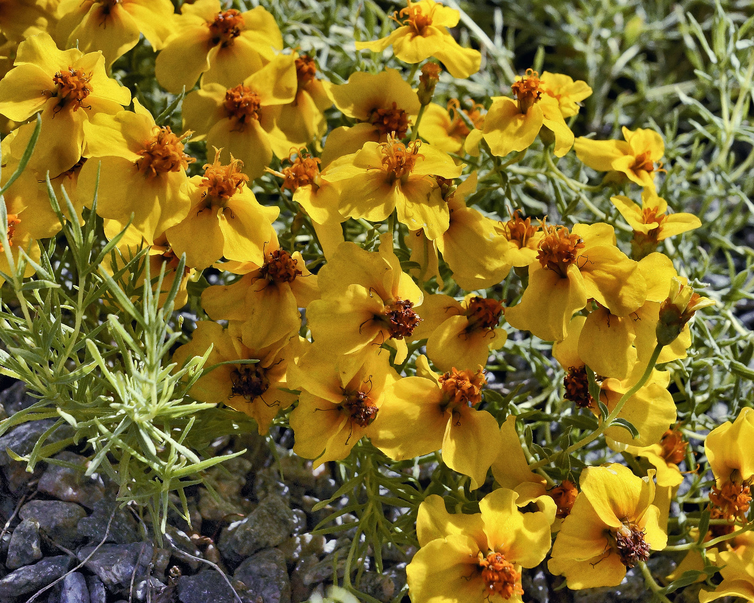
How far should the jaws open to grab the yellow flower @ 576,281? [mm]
About 30 mm across.

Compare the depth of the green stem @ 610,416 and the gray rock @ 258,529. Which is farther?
I'd go with the gray rock.

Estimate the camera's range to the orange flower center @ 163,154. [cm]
It's about 25.2 cm away.

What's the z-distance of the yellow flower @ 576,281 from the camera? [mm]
About 249 mm.

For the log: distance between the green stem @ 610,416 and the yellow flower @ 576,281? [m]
Around 0.030 m.

